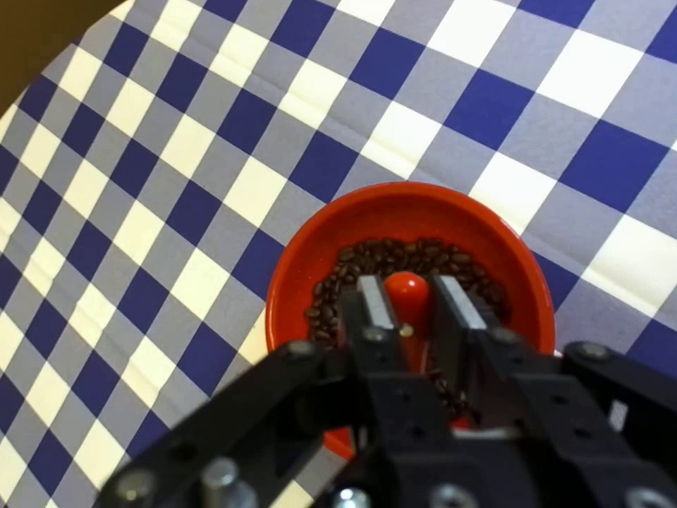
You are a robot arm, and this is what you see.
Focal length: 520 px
Prompt: Point (508, 267) closer than 40 centimetres to the lens?
Response: yes

Prompt: Which of the two, point (386, 320) or point (334, 151), is further from the camera?
Response: It's point (334, 151).

Prompt: depth of point (486, 109)
Use cm.
Response: Around 34.2 centimetres.

Prompt: Estimate depth: point (139, 186). Use cm.
Response: I'd say 44.5 centimetres.

